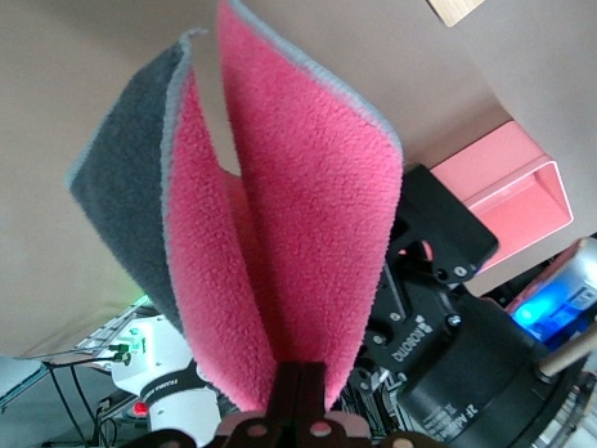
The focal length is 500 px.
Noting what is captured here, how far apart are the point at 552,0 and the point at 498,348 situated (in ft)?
1.693

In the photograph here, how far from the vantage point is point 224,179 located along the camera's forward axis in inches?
7.73

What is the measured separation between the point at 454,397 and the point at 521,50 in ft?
1.809

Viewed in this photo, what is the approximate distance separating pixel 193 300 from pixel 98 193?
0.188ft

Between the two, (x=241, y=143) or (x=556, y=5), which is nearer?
(x=241, y=143)

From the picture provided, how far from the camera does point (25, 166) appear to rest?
586 millimetres

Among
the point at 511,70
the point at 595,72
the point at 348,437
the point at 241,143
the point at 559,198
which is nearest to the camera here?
the point at 348,437

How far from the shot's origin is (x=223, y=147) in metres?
0.657

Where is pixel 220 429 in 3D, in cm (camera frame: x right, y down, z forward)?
(-1.9, 5.0, 12.6)

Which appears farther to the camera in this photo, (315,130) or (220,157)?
(220,157)

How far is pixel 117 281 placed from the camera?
2.711 ft

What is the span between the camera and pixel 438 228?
0.288 metres

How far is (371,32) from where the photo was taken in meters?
0.563

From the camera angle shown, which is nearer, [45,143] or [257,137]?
[257,137]

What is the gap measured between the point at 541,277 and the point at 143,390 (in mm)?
804

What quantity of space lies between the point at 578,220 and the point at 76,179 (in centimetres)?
124.6

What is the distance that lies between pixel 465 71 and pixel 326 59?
21.0 centimetres

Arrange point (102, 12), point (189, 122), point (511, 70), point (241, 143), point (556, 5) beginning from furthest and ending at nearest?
point (511, 70) → point (556, 5) → point (102, 12) → point (241, 143) → point (189, 122)

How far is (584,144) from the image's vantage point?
0.899 metres

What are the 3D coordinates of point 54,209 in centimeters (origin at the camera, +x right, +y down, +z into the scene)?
(-31.1, -2.0, 65.6)

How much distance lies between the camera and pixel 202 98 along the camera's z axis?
1.885 ft

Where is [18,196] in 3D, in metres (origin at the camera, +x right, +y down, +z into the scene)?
(-0.337, -0.034, 0.620)

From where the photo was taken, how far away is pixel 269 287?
0.185 m
